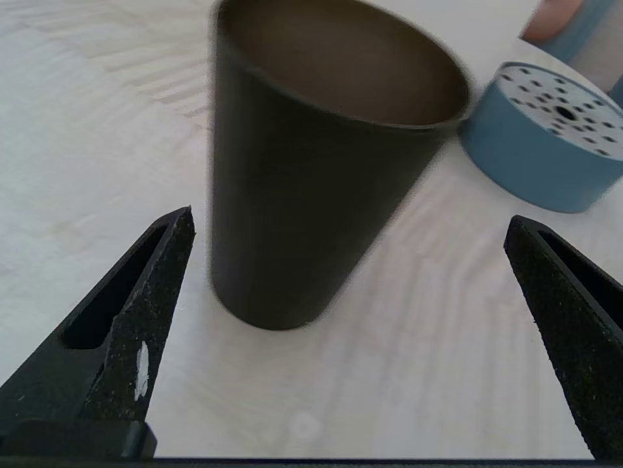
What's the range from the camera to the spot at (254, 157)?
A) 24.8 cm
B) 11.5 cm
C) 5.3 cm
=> B
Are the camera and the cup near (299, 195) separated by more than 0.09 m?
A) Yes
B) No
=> A
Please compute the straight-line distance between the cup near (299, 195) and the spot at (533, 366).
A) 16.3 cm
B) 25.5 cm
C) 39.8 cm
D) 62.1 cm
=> A
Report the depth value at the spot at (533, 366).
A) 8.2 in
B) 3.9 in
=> A
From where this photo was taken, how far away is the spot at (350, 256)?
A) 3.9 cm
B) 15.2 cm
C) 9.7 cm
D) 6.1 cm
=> B
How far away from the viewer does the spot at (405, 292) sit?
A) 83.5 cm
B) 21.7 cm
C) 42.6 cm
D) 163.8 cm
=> B
